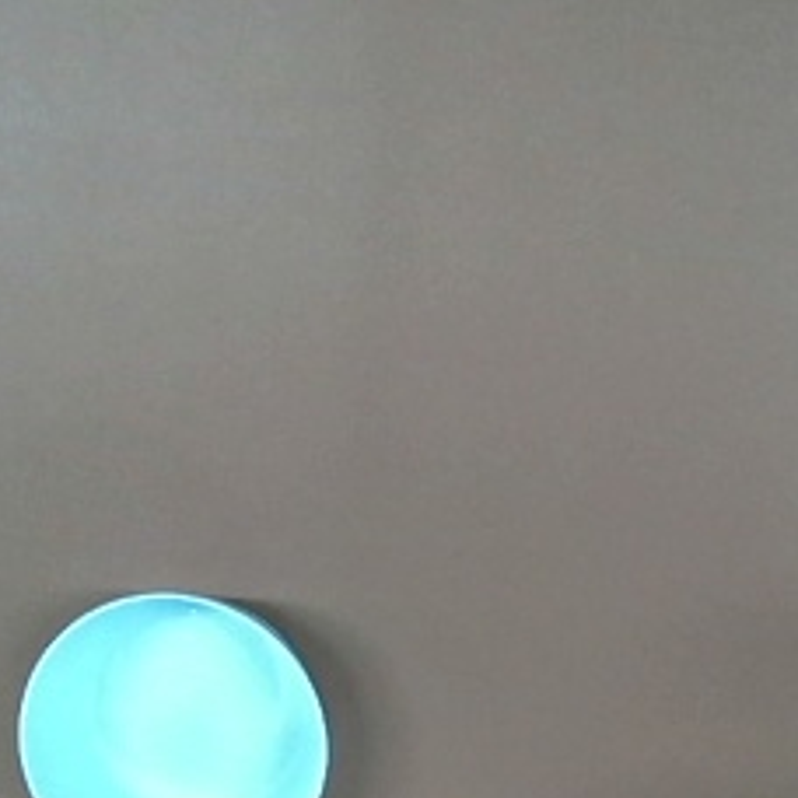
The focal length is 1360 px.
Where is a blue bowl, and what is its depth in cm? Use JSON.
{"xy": [173, 743], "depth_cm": 55.8}
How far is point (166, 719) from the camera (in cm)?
55.6
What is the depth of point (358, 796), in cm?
56.1
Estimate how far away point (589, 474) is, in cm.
52.8
